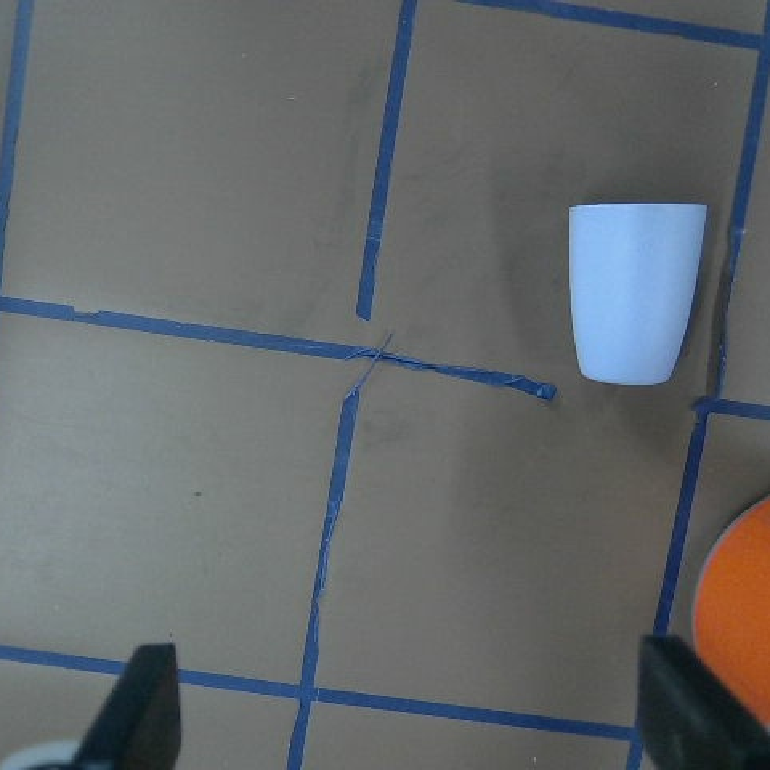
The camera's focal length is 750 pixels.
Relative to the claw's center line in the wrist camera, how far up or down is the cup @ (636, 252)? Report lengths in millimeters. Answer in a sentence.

Aligning the fingers with the cup @ (636, 252), as seen in the wrist camera, takes a vertical move of 107 mm up.

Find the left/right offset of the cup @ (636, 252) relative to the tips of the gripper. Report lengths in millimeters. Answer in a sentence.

Measured left/right from the fingertips, the cup @ (636, 252) sits 151 mm right.

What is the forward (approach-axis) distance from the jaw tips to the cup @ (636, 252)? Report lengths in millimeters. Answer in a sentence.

Measured along the approach axis, the fingertips are short of the cup @ (636, 252) by 283 mm.

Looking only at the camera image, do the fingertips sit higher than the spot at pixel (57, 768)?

Yes.

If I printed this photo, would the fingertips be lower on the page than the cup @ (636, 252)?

Yes.

